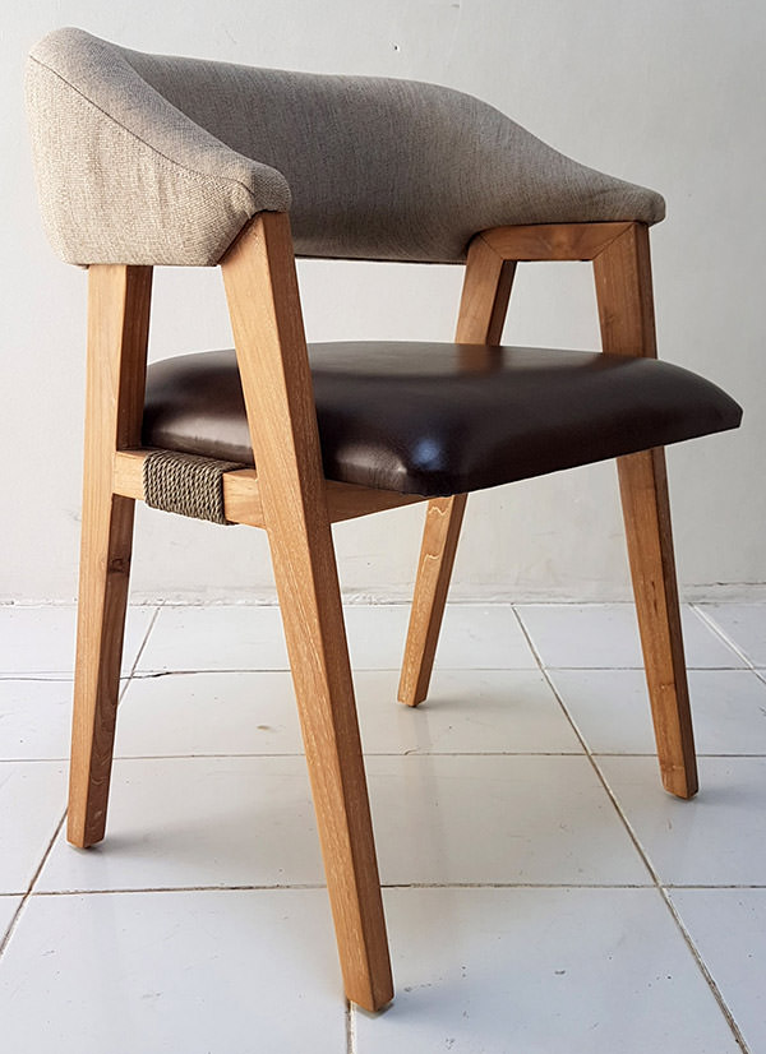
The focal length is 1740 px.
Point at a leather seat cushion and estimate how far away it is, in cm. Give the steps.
Location: (444, 408)
Opposite edges: (148, 414), (741, 414)
Apparent size = 741 - 148 = 593 px
True size: about 50.3 cm
Depth = focal length * true size / apparent size = 1740 * 50.3 / 593 = 147.6 cm
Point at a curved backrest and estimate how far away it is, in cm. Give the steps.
Location: (282, 157)
Opposite edges: (32, 137), (660, 198)
Apparent size = sqrt((660 - 32)^2 + (198 - 137)^2) = 631 px
True size: about 62.2 cm
Depth = focal length * true size / apparent size = 1740 * 62.2 / 631 = 171.5 cm
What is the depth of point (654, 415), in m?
1.536
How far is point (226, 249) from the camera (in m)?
1.376
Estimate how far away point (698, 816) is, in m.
1.783
